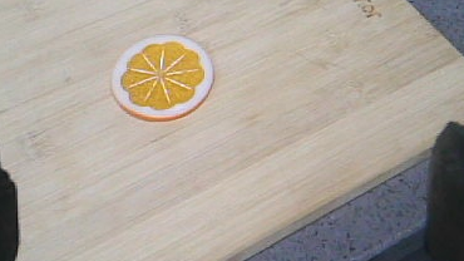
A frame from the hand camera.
<question>Could you tell me whether the orange located at (164, 73) would fit into a gap 10cm wide? (yes/no)</question>
<answer>Yes.</answer>
<question>What's the camera's distance to the orange located at (164, 73)? (Unit: cm) Round it. Reply in plain English.</question>
<answer>From the lens, the orange located at (164, 73) is about 35cm away.</answer>
<question>I need the actual distance from the light wooden cutting board located at (337, 88) to the orange located at (164, 73), not the on-screen one. (Unit: cm) Round it. Reply in plain English.</question>
<answer>The orange located at (164, 73) lies at a distance from the light wooden cutting board located at (337, 88) of about 10cm.</answer>
<question>Depth of the light wooden cutting board from the viewer? (Unit: cm) Round it. Reply in plain English.</question>
<answer>The estimated depth of the light wooden cutting board from the camera is 34cm.</answer>
